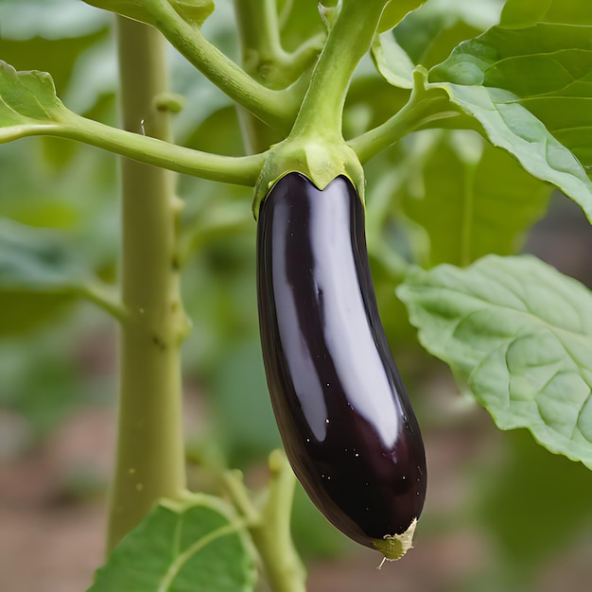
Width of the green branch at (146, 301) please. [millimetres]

27 mm

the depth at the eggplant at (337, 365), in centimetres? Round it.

42 cm

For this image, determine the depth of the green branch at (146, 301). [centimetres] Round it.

61 cm

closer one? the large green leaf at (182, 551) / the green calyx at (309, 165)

The green calyx

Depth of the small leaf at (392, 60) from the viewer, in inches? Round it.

21 in

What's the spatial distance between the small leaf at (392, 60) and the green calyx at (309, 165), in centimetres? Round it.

12 cm

